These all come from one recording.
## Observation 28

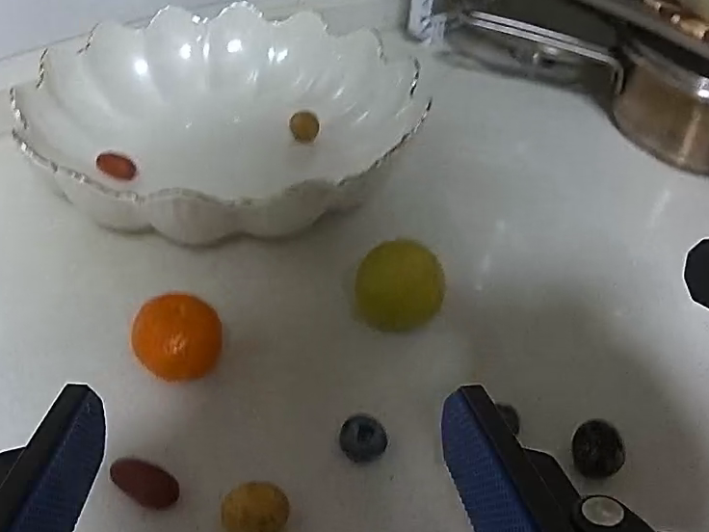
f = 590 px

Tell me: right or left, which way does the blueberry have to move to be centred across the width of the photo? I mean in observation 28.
left
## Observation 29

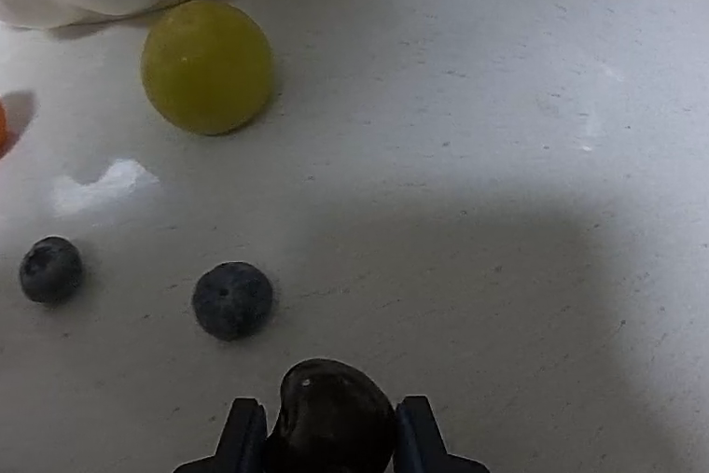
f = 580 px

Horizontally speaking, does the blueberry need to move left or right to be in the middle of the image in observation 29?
right
